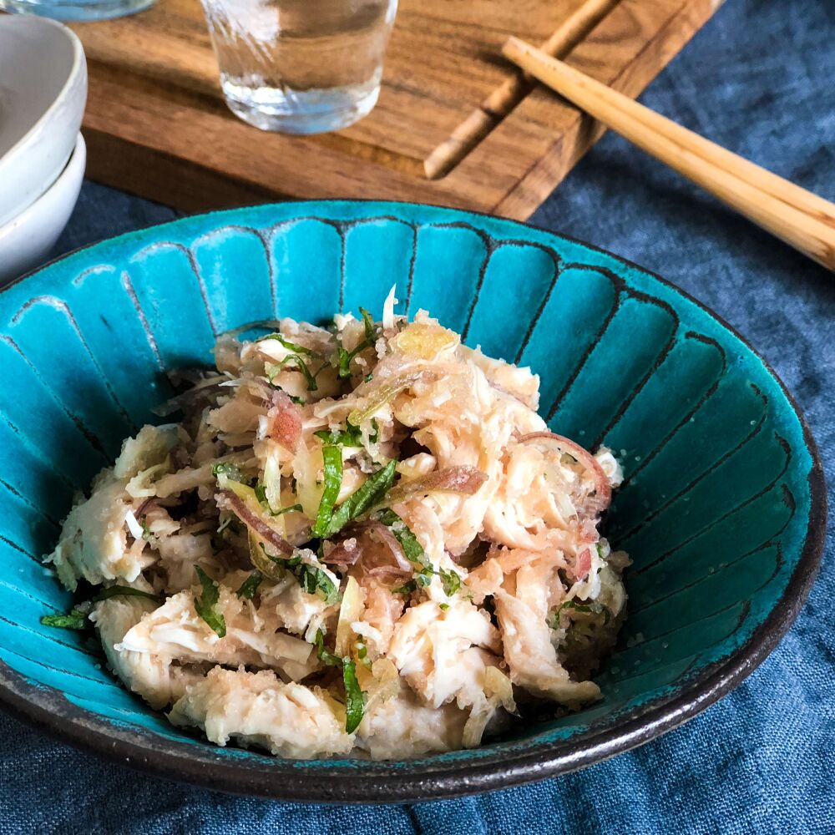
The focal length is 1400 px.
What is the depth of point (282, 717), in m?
0.287
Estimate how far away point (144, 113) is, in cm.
45.1
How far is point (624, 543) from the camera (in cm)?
34.3
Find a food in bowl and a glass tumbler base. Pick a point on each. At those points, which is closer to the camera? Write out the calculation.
Food in bowl: at (348, 546), depth: about 30.0 cm
Glass tumbler base: at (301, 107), depth: about 44.7 cm
Compare the depths: 30.0 < 44.7
Closer: food in bowl
